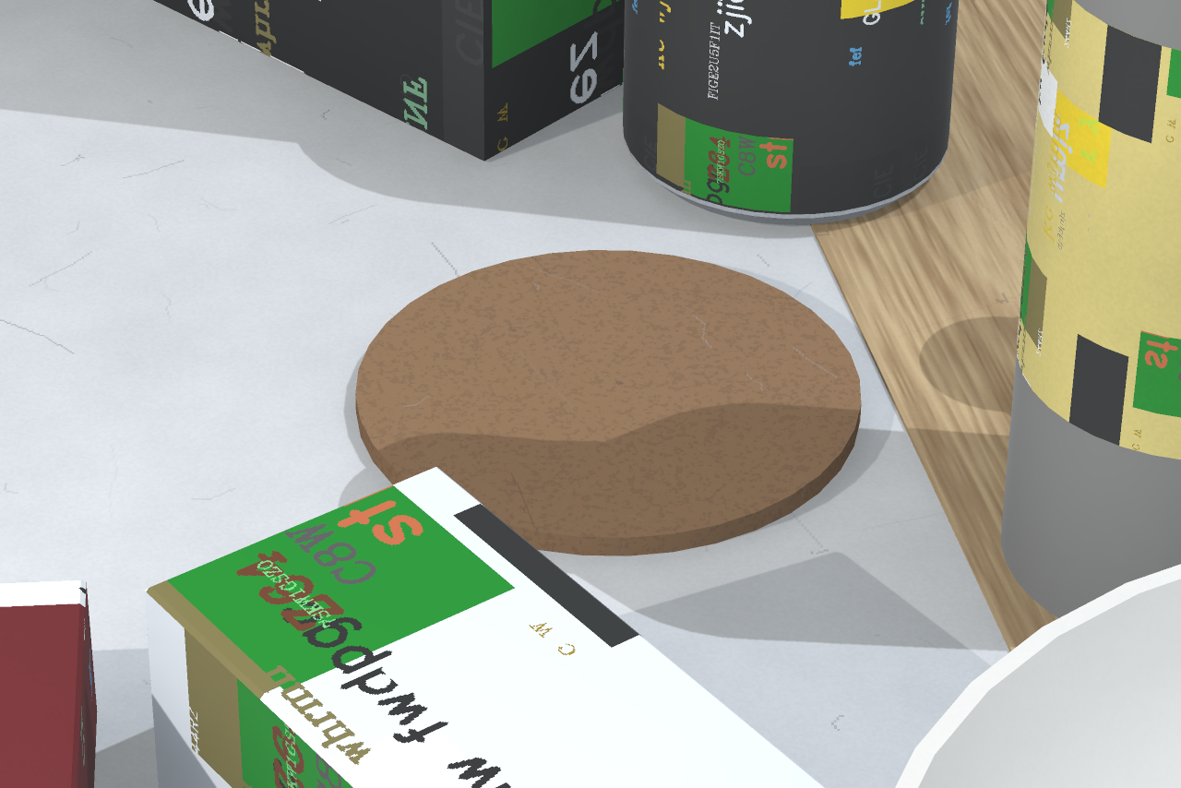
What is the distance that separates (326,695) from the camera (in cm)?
57.5

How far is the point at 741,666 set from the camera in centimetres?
65.0

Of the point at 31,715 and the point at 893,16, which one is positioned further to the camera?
the point at 893,16

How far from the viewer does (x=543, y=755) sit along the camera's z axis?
1.852 feet

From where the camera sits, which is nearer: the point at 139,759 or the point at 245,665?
the point at 245,665

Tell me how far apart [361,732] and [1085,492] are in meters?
0.14

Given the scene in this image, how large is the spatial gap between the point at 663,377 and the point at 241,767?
152 millimetres

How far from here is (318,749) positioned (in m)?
0.57

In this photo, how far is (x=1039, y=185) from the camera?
62.8 centimetres

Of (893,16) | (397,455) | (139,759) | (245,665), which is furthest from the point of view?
(893,16)

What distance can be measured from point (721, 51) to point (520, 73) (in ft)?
0.18

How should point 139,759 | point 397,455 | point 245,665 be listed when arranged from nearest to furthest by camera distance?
point 245,665
point 139,759
point 397,455

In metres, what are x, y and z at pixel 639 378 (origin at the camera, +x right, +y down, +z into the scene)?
(0.009, -0.003, 0.712)

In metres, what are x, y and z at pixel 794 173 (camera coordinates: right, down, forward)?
(0.040, -0.043, 0.751)

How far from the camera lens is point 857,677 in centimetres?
64.7

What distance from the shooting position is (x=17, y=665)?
60.2 centimetres

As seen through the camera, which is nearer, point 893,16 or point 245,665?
point 245,665

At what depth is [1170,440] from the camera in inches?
24.72

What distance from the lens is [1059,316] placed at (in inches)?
24.82

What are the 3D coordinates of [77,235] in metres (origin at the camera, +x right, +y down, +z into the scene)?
(-0.101, -0.031, 0.758)

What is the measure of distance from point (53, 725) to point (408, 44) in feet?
0.76

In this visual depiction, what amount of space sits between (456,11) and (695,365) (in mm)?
99

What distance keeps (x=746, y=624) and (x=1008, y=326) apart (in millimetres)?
105
